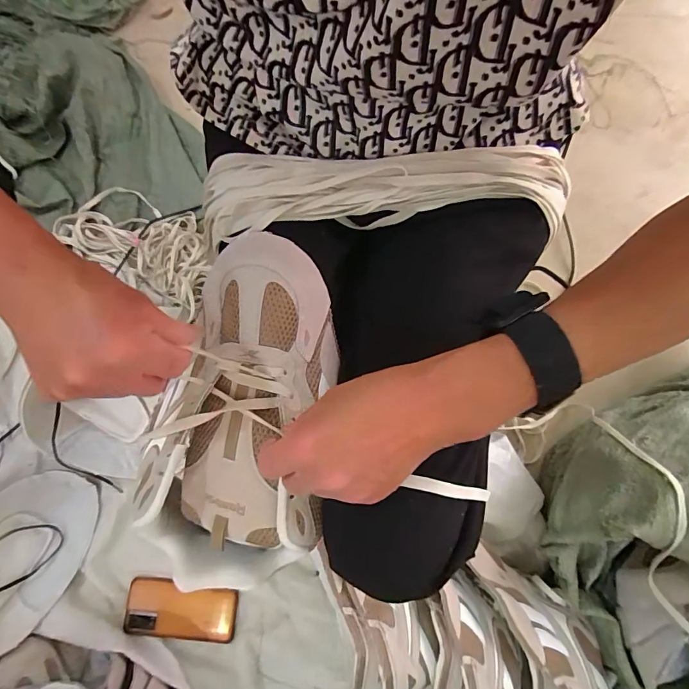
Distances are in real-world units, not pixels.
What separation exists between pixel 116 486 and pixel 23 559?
5.95 inches

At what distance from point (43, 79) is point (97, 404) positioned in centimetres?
56.3

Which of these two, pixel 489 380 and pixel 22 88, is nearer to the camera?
pixel 489 380

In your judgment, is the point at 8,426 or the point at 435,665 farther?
the point at 8,426

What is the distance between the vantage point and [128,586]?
0.629m

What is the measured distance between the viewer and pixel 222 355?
313 millimetres

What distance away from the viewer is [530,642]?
18.07 inches

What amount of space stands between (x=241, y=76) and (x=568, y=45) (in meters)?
0.233

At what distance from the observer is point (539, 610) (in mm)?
491

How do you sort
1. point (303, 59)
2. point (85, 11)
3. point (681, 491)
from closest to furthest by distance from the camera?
1. point (303, 59)
2. point (681, 491)
3. point (85, 11)

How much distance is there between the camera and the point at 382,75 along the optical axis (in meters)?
0.246

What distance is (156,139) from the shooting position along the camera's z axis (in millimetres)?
734

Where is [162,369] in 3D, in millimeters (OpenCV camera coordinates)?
(-103, 14, 230)

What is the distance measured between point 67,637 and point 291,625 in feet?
1.031

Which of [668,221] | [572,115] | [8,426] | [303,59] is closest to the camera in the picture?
[668,221]

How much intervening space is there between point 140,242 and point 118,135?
0.217m

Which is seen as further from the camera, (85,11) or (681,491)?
(85,11)

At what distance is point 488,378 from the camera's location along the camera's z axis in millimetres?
212

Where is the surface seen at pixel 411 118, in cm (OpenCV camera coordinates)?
(5.1, -17.1, 30.9)

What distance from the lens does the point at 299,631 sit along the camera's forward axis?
0.601 m

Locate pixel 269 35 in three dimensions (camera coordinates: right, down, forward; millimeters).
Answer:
(-51, -211, 278)

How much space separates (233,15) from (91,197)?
1.977 ft

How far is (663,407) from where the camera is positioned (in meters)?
0.517
